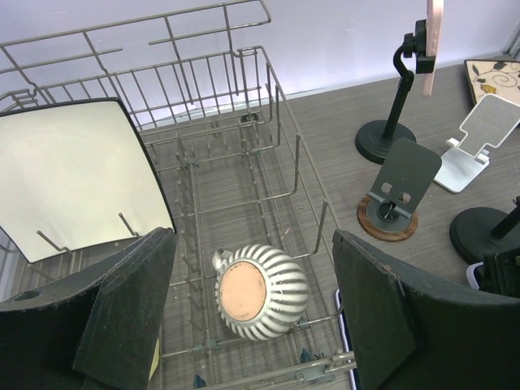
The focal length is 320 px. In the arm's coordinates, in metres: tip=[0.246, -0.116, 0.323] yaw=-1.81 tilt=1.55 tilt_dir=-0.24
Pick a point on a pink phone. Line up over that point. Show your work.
Pink phone: at (435, 36)
Where the gripper would land: (272, 366)
Gap right in the image ≈ 0.220 m
Gap up in the image ≈ 0.321 m
Image right, in the arm's axes = (cos(yaw), sin(yaw)) = (cos(-1.81), sin(-1.81)) = (-0.237, -0.972)
Image up, in the arm's axes = (-sin(yaw), cos(yaw)) = (0.972, -0.237)
Move = gap right · image right + gap up · image up = 0.220 · (-0.237, -0.972) + 0.321 · (0.972, -0.237) = (0.260, -0.290) m
Goal = tip + move = (0.246, -0.116) + (0.260, -0.290) = (0.506, -0.406) m
Distance to move = √(0.260² + (-0.290)²) = 0.389 m
Lined up to begin with (within 0.02 m)? 0.389 ≥ 0.02, so no
